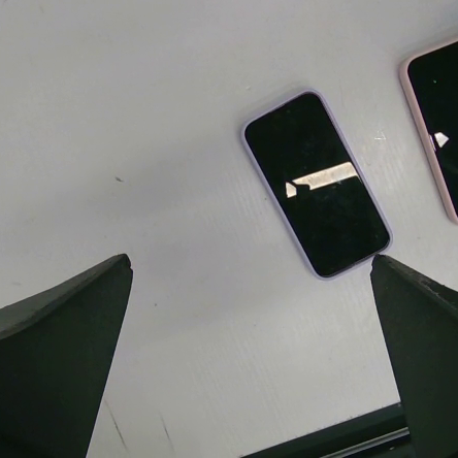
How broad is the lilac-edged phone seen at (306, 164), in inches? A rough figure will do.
Looks like 3 inches.
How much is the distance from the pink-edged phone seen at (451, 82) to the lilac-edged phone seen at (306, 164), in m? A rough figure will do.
Close to 0.14 metres.
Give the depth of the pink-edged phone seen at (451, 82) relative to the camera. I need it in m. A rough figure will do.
The depth is 0.33 metres.
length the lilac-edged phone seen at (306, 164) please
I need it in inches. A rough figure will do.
I'd say 6 inches.
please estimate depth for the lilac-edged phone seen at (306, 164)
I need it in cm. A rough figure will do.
I'd estimate 33 centimetres.
